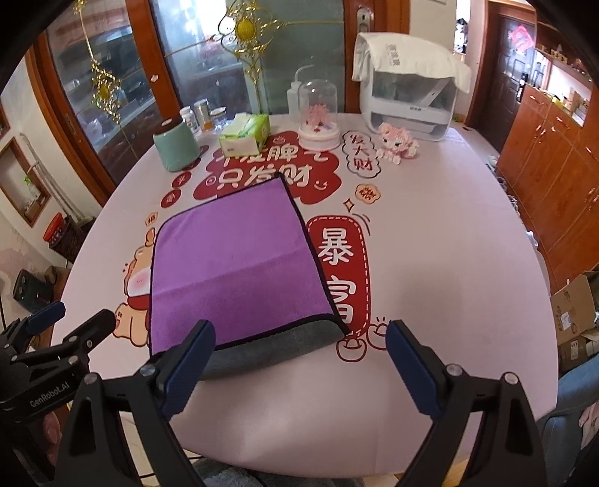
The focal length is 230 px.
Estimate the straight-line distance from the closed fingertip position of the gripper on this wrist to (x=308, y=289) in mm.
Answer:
196

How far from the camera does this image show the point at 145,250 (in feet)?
1.302

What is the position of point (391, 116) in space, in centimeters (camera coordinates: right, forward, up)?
(24.0, 49.1, 37.5)

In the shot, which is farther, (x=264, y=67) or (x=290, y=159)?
(x=264, y=67)

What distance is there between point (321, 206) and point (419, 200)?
0.201 m

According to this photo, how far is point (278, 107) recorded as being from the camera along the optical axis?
2.324 ft

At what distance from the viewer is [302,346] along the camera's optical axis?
27.0 centimetres

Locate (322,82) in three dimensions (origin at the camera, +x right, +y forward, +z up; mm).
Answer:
(49, 398, 390)

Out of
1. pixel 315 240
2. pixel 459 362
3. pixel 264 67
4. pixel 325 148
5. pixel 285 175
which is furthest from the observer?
pixel 264 67

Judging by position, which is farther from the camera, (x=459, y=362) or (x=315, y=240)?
(x=315, y=240)

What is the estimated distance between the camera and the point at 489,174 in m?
0.457

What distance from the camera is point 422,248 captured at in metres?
0.350

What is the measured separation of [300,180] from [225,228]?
0.185m

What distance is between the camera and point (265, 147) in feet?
1.801

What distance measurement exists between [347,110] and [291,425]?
862mm

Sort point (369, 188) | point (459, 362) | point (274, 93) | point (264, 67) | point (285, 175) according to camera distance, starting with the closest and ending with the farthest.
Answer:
point (459, 362) → point (369, 188) → point (285, 175) → point (264, 67) → point (274, 93)

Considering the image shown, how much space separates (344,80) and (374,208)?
1.704 feet

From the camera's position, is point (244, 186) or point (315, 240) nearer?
point (315, 240)

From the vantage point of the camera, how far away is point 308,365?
0.271 meters

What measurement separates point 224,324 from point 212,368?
0.066 m

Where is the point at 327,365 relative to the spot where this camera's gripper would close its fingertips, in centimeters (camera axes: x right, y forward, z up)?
(3.4, 14.0, -10.2)

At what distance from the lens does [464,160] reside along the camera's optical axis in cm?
48.7

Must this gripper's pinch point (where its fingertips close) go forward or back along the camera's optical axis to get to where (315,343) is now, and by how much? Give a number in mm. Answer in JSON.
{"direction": "forward", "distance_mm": 142}

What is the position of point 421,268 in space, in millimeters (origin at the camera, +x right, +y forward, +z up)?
(194, 330, -17)

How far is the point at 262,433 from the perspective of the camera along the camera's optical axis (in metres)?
0.224

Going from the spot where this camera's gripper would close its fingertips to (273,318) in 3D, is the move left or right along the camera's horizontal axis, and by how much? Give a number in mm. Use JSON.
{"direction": "left", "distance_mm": 38}

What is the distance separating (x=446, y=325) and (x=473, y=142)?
9.444 feet
